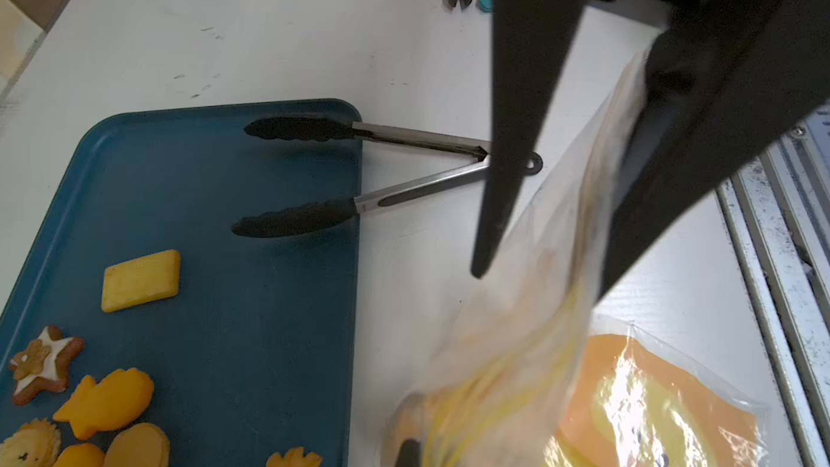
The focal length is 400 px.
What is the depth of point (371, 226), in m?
0.326
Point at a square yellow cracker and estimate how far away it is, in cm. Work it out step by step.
Pixel: (139, 281)
Edges: (103, 290), (179, 271)
Size in pixels = sqrt((179 - 103)^2 + (290 - 271)^2) = 78 px
Physical size: about 5.8 cm
Depth = focal length * physical size / size in pixels = 400 * 5.8 / 78 = 29.7 cm
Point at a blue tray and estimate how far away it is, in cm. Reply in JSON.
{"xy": [242, 347], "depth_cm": 28.4}
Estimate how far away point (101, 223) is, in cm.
33.8
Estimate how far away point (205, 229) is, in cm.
32.9
